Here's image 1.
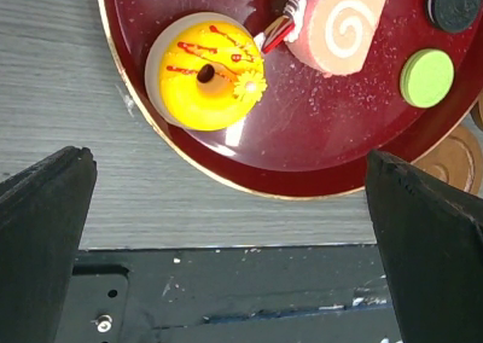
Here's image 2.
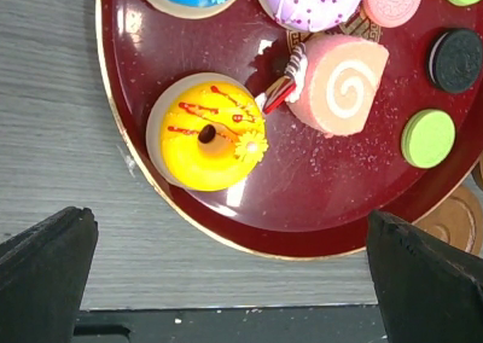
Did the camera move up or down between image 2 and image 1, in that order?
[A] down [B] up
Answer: A
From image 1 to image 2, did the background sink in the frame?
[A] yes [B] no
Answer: A
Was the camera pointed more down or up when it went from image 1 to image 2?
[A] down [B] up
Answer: B
